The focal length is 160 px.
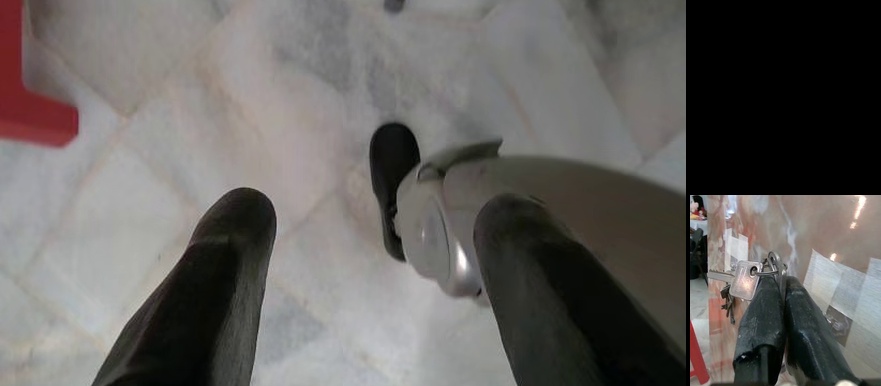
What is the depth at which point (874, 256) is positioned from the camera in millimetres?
104

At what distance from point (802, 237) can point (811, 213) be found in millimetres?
21

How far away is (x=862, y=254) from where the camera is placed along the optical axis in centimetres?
10.9

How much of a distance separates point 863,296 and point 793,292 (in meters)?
0.061

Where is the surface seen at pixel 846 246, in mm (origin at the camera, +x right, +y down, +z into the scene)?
(43, -31, 116)

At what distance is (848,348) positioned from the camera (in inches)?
4.86

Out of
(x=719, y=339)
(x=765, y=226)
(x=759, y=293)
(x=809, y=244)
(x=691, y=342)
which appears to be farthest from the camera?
(x=691, y=342)

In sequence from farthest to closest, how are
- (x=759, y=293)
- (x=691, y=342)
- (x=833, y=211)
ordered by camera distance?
(x=691, y=342)
(x=833, y=211)
(x=759, y=293)

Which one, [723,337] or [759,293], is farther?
[723,337]

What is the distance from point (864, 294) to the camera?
0.365ft

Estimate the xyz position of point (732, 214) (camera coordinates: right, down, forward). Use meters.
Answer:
(-0.096, -0.139, 0.283)

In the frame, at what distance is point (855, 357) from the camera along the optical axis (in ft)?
0.394

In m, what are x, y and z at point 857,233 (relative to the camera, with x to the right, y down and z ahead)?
(0.047, -0.038, 0.108)

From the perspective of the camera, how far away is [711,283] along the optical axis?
0.460 m

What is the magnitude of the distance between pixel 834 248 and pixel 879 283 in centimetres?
4.1

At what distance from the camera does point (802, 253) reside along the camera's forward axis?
0.505 ft

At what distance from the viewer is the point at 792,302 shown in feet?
0.228

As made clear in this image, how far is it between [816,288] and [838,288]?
0.023 meters

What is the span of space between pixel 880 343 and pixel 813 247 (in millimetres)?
87

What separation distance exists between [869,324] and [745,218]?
0.223m

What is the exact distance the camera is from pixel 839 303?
4.98 inches

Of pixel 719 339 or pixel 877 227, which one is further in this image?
pixel 719 339

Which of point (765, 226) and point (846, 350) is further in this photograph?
point (765, 226)
